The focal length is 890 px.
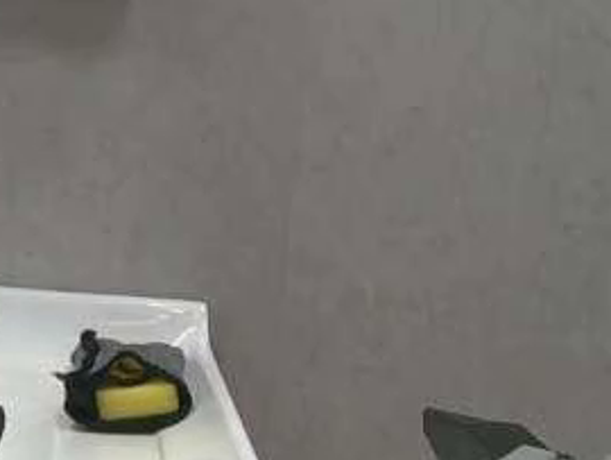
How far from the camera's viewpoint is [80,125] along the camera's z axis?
0.836m

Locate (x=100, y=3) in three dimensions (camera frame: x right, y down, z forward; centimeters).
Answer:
(-19.7, -21.8, 82.4)

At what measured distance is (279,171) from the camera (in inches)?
34.99

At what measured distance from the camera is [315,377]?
3.051 feet

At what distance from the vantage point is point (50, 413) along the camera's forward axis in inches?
28.03

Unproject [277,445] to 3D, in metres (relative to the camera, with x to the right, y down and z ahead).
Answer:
(-0.032, 0.225, 0.931)

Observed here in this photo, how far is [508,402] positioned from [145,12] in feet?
1.828

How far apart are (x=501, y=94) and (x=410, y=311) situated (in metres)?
0.240

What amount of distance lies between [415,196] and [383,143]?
0.209 feet

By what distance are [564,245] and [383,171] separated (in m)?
0.212

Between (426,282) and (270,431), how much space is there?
225 mm

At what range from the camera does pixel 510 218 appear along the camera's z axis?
0.951 meters

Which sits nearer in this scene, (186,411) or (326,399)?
(186,411)

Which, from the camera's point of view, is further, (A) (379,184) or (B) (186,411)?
(A) (379,184)

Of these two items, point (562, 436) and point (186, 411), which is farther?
point (562, 436)

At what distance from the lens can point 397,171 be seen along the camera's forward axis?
917mm

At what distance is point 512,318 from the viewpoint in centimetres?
96.8

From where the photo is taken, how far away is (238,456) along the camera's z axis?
0.577 meters

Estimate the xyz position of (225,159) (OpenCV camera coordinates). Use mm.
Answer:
(-81, -70, 875)

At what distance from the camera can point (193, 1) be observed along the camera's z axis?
84.5cm

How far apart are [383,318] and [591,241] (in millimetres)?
235
